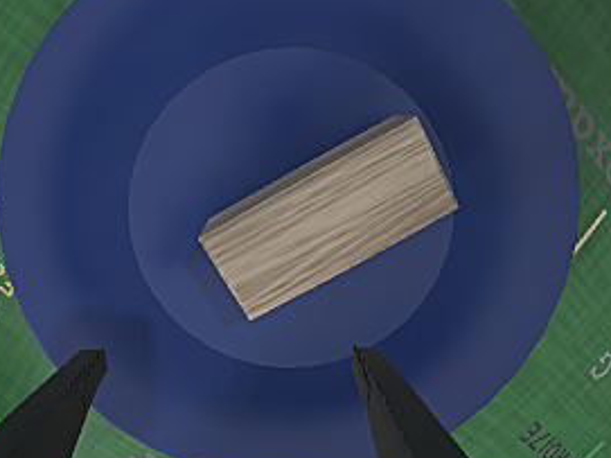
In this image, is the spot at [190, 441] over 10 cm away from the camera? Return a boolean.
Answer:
True
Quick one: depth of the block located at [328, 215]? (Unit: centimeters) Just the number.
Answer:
13.1
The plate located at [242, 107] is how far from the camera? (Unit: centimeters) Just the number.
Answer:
15.0
